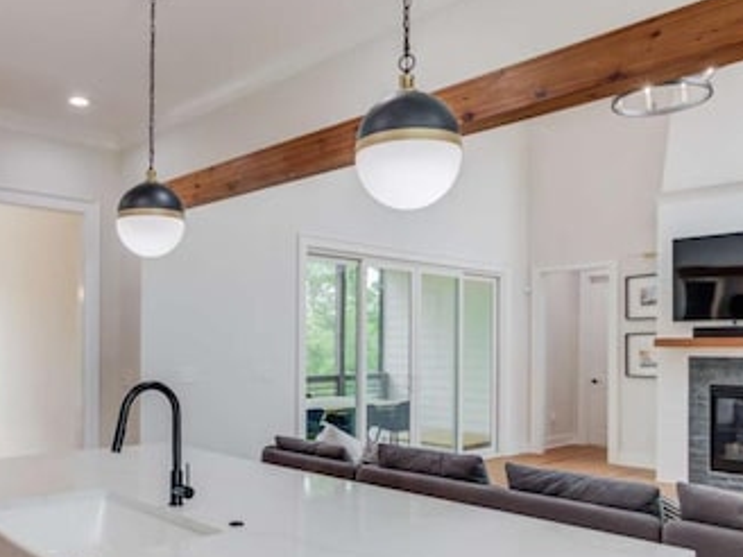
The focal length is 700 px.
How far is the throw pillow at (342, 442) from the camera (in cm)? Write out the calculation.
Edge pixels: (321, 428), (364, 456)
Physical size: about 32.3 cm
Apparent size = sqrt((364 - 321)^2 + (456 - 428)^2) = 51 px
Depth = focal length * physical size / apparent size = 700 * 32.3 / 51 = 443.3 cm
